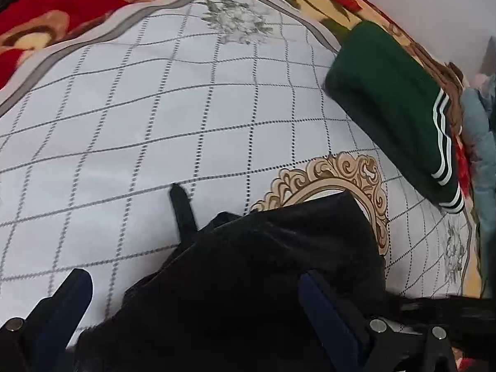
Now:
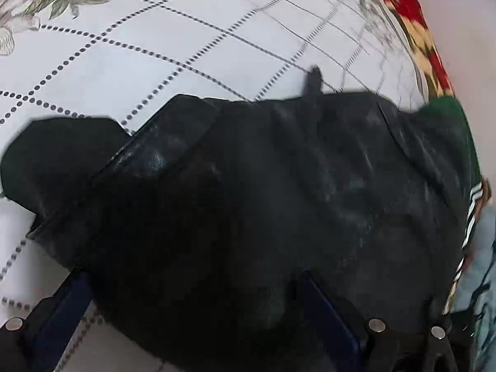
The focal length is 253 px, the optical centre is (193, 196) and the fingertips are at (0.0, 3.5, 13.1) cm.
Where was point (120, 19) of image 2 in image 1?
[2, 253]
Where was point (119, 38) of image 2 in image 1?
[11, 272]
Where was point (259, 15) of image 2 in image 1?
[88, 159]
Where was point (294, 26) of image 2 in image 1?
[125, 137]
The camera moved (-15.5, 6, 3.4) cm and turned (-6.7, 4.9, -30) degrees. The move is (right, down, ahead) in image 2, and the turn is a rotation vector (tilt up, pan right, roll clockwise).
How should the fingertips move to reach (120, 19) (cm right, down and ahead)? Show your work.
In image 1: (2, 253)
Lens distortion: too large to triangulate
Depth: about 14.7 cm
Right of the camera: about -5.4 cm
Down from the camera: about -13.0 cm
Offset = (right, down, depth) - fingertips = (-5.4, -13.0, 14.7) - (0.0, 3.5, 13.1) = (-5.4, -16.5, 1.6) cm
Would the fingertips close on that exact spot? no
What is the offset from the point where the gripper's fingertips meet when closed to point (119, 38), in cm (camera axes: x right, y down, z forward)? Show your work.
In image 1: (11, 272)
Lens distortion: too large to triangulate
Depth: about 14.6 cm
Right of the camera: about -5.2 cm
Down from the camera: about -11.0 cm
Offset = (right, down, depth) - fingertips = (-5.2, -11.0, 14.6) - (0.0, 3.5, 13.1) = (-5.2, -14.5, 1.5) cm
Would the fingertips close on that exact spot? no
